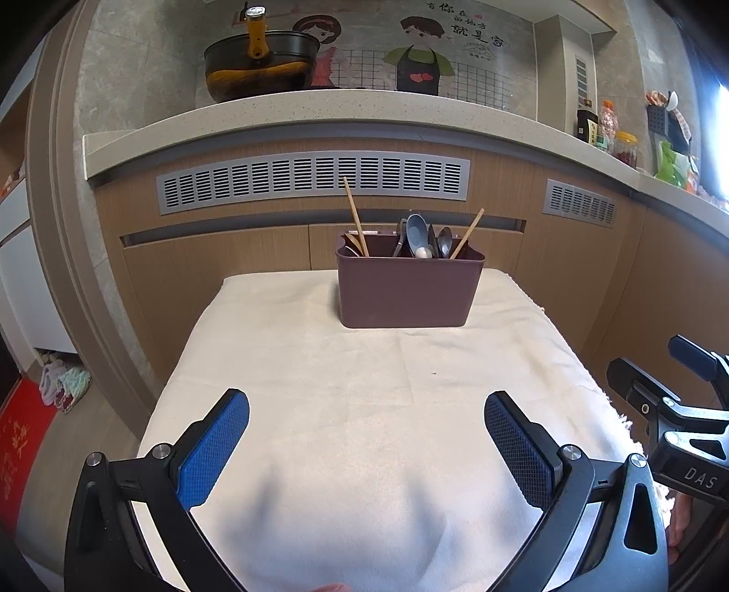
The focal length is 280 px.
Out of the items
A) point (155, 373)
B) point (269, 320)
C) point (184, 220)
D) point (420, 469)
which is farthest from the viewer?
point (155, 373)

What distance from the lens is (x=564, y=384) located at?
26.8 cm

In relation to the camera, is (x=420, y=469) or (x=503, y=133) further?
(x=503, y=133)

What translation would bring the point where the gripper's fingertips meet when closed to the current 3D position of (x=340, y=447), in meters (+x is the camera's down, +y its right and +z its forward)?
(0.089, -0.022, 0.095)

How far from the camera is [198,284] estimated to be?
51.2 cm

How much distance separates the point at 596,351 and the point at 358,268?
865 millimetres

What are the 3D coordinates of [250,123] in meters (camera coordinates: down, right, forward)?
(-0.294, -0.183, 0.348)

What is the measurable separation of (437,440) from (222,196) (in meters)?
0.497

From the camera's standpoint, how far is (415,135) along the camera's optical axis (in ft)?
1.340

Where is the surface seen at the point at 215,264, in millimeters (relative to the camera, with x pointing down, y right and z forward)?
(-86, -297, 495)

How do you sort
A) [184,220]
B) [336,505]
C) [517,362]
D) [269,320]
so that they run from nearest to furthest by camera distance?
[336,505] → [517,362] → [269,320] → [184,220]

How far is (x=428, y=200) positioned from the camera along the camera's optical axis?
0.472 meters

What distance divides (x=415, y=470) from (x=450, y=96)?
1.134 metres

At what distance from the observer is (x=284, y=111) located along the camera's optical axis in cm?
34.7

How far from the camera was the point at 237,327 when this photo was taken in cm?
36.6

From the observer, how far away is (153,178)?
0.382 meters

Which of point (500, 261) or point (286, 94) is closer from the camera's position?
point (286, 94)

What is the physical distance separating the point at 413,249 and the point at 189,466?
356mm

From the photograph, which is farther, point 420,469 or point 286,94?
point 286,94

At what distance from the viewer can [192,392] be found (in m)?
0.261

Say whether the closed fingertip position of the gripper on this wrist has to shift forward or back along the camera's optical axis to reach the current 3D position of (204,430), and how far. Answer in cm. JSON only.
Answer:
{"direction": "back", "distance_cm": 5.3}

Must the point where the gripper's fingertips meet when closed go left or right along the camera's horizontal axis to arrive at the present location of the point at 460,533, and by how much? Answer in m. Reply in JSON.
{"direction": "right", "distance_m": 0.072}

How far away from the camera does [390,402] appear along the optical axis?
270 millimetres

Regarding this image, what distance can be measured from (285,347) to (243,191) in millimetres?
293

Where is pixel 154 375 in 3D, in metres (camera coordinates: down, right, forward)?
(0.196, -0.610, 0.624)

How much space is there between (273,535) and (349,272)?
0.919 ft

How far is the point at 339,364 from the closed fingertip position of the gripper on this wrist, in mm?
189
